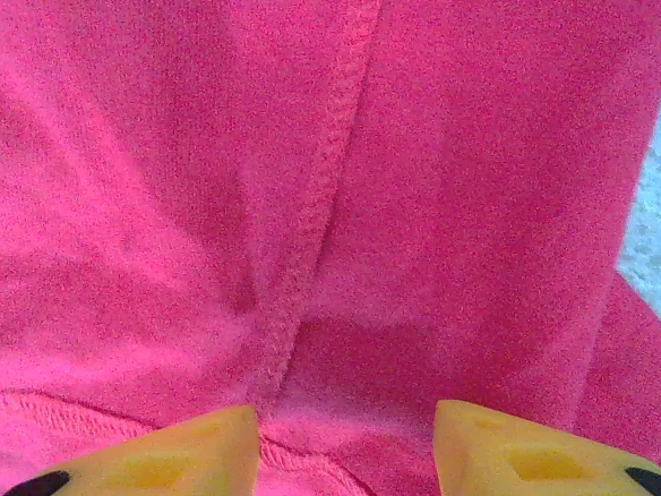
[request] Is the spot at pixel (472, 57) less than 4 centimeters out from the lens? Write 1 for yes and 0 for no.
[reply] 0
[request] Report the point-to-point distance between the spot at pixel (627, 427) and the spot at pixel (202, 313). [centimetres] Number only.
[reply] 11.2
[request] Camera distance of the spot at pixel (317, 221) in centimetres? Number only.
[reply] 9.8
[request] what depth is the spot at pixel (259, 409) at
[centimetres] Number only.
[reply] 11.1
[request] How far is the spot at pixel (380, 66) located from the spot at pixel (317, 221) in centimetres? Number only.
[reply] 3.4
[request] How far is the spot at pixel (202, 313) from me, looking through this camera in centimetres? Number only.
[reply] 10.5
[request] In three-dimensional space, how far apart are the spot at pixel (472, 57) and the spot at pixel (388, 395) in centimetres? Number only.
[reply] 7.9
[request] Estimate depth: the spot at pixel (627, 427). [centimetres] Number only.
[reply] 11.0
